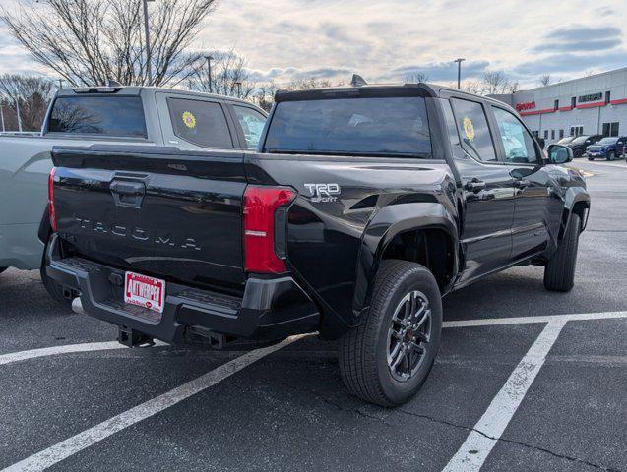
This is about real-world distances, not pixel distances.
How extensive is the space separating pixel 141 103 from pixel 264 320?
12.8 feet

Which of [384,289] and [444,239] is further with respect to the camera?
[444,239]

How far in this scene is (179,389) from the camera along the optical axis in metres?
3.42

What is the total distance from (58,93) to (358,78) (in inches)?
151

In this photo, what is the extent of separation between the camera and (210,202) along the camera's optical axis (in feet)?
8.30

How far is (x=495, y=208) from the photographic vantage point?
4.14 meters

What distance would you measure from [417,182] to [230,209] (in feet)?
4.03

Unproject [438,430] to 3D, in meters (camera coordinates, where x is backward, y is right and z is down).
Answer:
(-2.94, 0.66, 1.03)

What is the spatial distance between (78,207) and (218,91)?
87.3 ft

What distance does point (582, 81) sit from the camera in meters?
53.6

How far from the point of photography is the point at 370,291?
2.86 m

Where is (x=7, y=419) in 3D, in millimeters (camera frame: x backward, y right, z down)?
(-3037, -1671, 1002)

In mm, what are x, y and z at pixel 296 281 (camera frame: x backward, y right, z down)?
(-2543, -76, 209)

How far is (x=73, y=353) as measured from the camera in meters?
3.98

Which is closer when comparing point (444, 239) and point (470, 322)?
point (444, 239)

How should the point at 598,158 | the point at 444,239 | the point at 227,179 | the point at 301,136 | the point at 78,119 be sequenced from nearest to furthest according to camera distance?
the point at 227,179 < the point at 444,239 < the point at 301,136 < the point at 78,119 < the point at 598,158

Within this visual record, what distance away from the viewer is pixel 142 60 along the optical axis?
1395 centimetres

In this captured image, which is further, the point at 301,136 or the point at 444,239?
the point at 301,136

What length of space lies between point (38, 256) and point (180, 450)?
8.58ft

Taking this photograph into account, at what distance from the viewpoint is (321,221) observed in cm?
257

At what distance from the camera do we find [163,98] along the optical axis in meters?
5.73

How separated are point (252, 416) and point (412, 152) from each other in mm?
1990

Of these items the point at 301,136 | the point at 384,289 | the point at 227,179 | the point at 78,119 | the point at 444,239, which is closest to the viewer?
the point at 227,179
